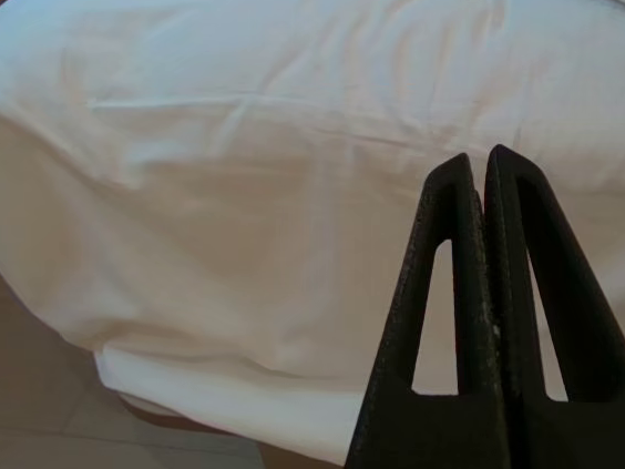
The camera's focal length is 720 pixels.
Input: How far away from the viewer does the fitted sheet at <370, 89> sit? Use metres.
Output: Approximately 0.414 meters.
Input: I want the one farther from the camera, pixel <303, 199> or pixel <92, 413>.
Output: Pixel <92, 413> is more distant.
Input: Compute the depth of pixel <52, 370> in camera coordinates. Use metres.
Output: That's 1.029 meters.
Input: Need depth of pixel <49, 224> from the camera. Use metres.
Output: Pixel <49, 224> sits about 0.535 meters away.
Input: Find the depth of pixel <41, 59>. Use metres.
Output: Approximately 0.486 meters.
